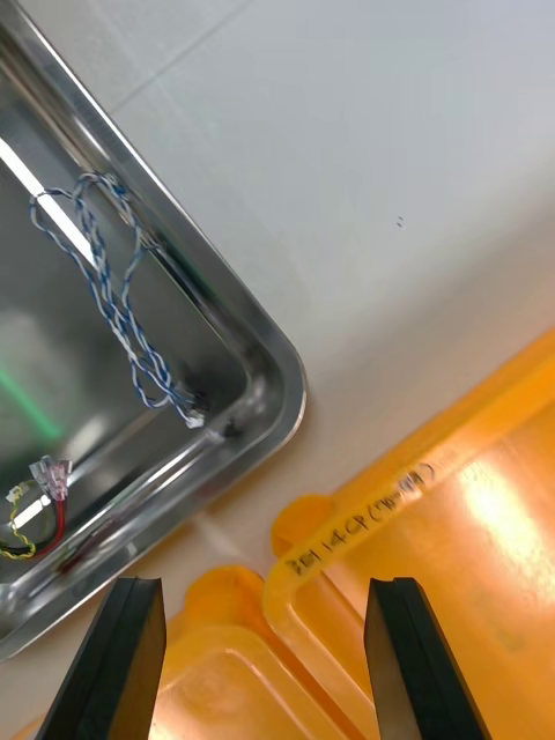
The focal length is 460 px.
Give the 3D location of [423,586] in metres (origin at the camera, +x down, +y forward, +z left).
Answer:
(0.132, 0.276, -0.095)

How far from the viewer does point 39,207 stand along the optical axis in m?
0.245

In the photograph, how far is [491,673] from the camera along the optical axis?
28.3cm

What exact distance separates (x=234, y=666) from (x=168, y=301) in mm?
225

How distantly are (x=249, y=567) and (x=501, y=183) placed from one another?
0.263m

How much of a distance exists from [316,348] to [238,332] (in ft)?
0.148

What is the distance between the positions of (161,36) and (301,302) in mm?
158

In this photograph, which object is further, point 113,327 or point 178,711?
point 178,711

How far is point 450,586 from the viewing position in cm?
27.5

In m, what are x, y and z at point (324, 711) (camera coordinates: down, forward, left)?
(0.160, 0.211, -0.027)

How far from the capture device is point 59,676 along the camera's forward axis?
0.915ft

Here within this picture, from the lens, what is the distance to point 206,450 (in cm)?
25.9

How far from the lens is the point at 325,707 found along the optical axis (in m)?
0.212

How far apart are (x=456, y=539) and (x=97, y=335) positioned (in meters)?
0.241

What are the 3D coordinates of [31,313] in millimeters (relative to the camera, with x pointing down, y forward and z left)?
(-31, 252, 131)

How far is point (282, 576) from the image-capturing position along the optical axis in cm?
20.3

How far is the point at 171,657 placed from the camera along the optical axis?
8.14 inches

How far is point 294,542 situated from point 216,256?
0.532ft

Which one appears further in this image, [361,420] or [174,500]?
[361,420]

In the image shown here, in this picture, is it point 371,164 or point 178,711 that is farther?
point 178,711

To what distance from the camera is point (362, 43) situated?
0.240 meters
